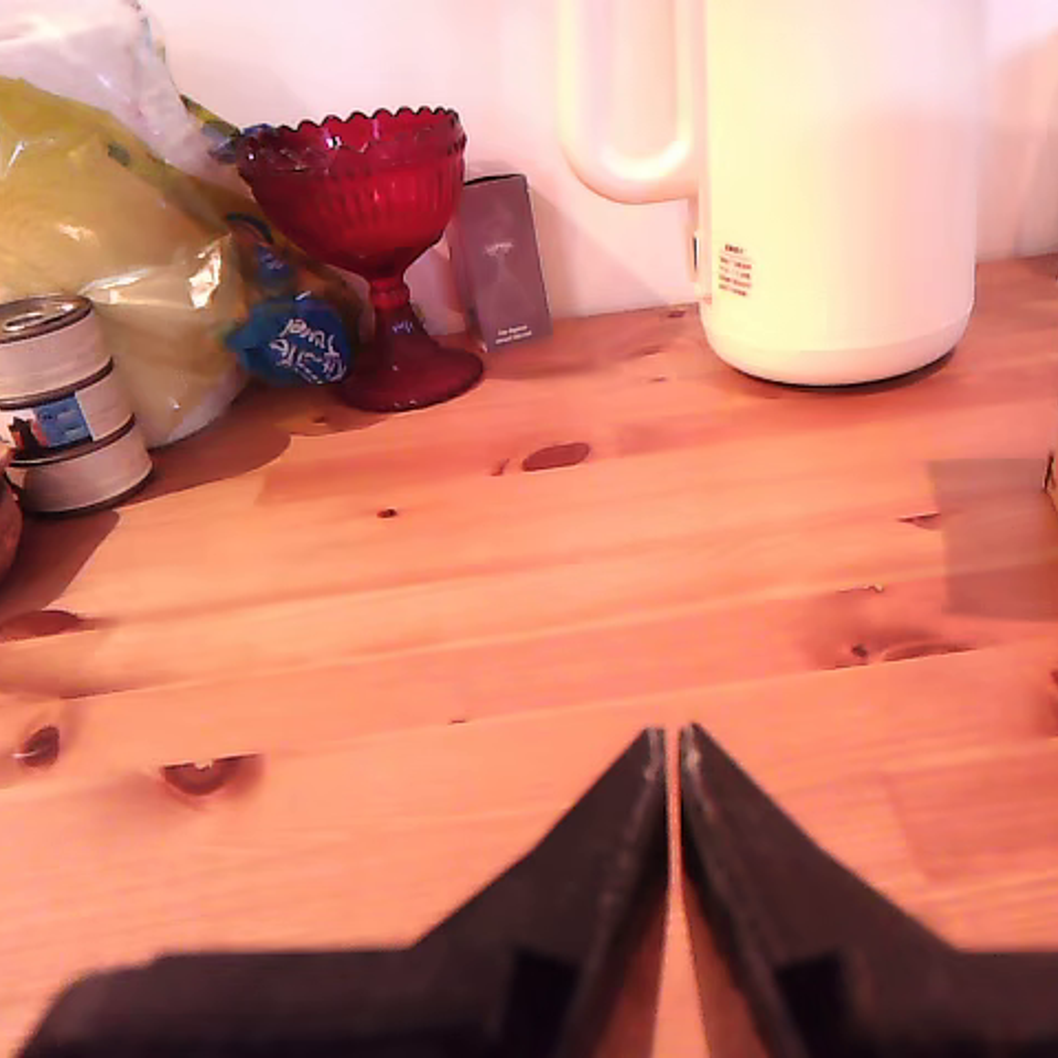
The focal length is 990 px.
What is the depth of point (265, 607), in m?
0.422
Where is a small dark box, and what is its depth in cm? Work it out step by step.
Position in the image: (499, 256)
Endpoints: (481, 176), (511, 343)
Size in pixels = sqrt((511 - 481)**2 + (343 - 176)**2) = 170 px
Physical size ~ 10.7 cm
Distance from the camera = focal length * physical size / size in pixels = 990 * 10.7 / 170 = 62.3 cm
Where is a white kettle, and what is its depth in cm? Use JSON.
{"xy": [832, 177], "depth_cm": 48.9}
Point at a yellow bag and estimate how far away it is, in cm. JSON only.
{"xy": [49, 219], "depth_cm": 48.8}
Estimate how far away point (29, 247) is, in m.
0.489
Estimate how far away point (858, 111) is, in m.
0.478
